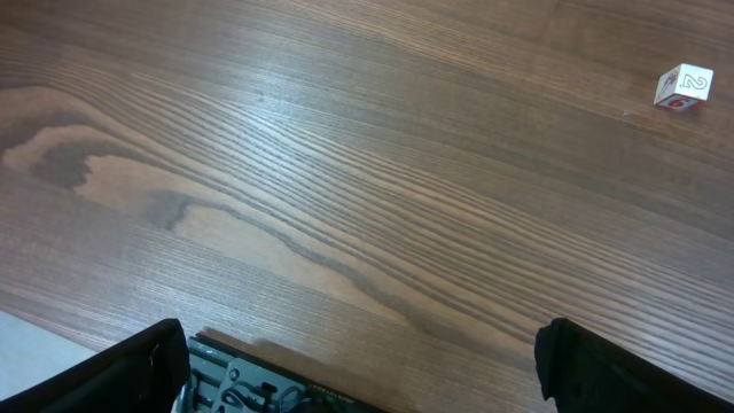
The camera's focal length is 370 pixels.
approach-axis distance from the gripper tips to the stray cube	29 cm
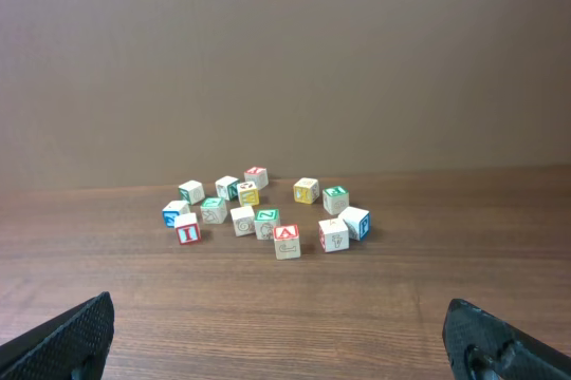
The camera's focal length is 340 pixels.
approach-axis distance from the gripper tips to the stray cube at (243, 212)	35 cm
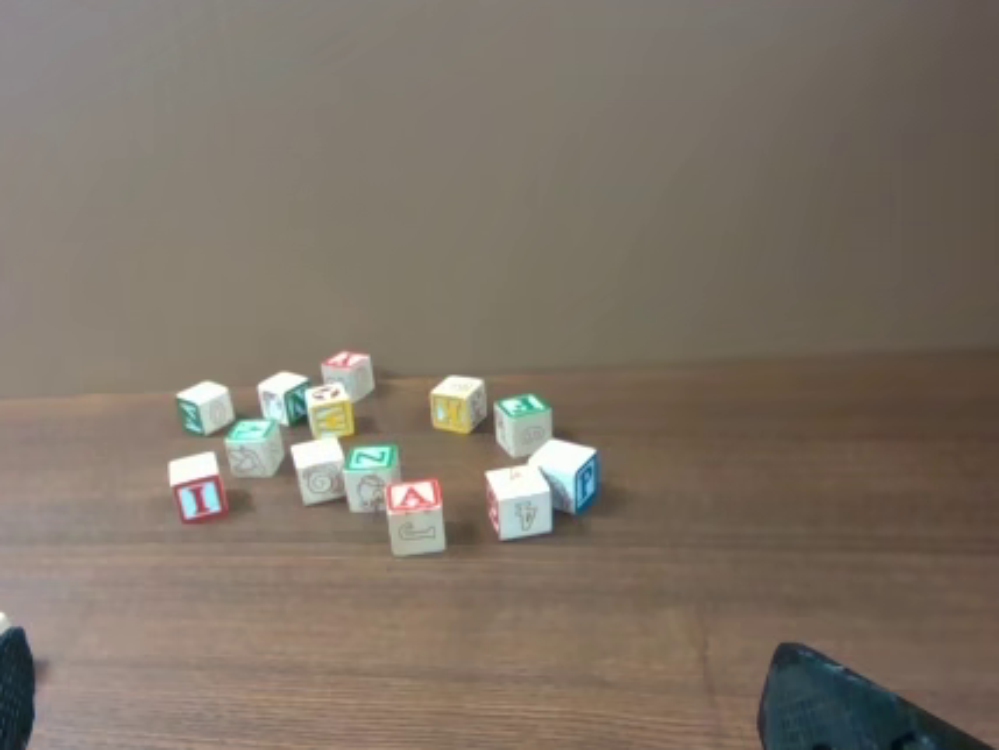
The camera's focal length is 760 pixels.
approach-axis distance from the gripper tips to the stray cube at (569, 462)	31 cm
